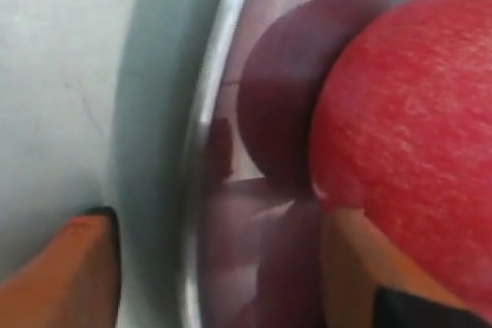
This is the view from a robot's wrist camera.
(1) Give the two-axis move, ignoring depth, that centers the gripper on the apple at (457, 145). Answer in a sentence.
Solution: The lateral and vertical move bringing the gripper in line with the apple at (457, 145) is 4.6 cm right and 2.1 cm up.
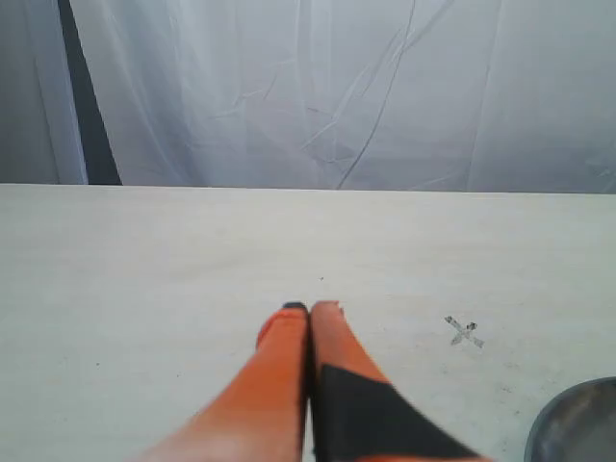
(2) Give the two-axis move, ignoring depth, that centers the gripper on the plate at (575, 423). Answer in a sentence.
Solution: The lateral and vertical move bringing the gripper in line with the plate at (575, 423) is 18.3 cm right and 18.2 cm down.
